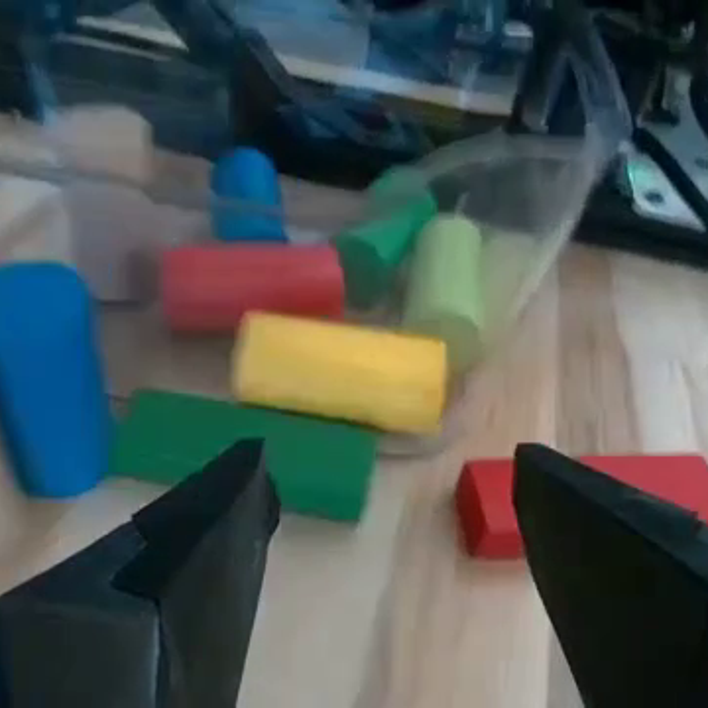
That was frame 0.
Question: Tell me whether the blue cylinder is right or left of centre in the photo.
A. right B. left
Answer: B

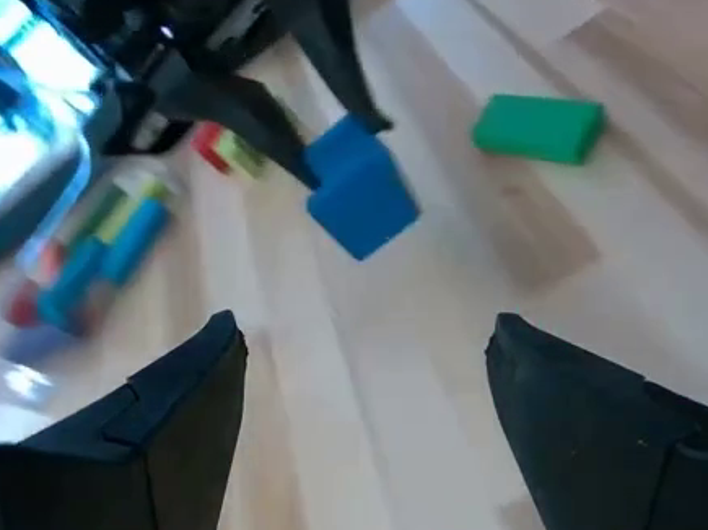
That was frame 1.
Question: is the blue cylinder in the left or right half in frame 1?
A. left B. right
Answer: A

